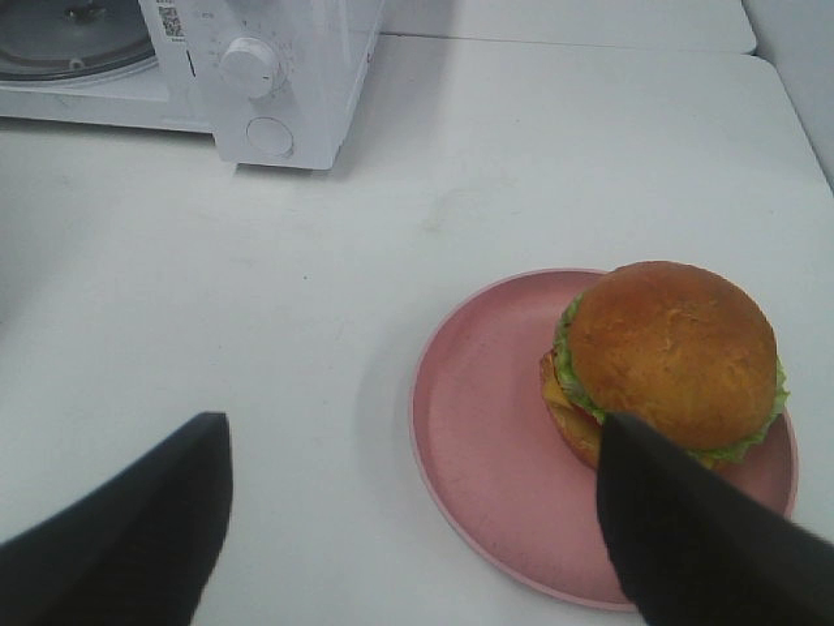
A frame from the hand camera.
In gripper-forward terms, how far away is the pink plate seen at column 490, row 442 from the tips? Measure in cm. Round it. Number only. 22
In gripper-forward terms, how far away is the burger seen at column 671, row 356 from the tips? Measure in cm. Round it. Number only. 17
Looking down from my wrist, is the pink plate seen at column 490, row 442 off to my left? nope
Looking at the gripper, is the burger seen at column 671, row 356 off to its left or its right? right
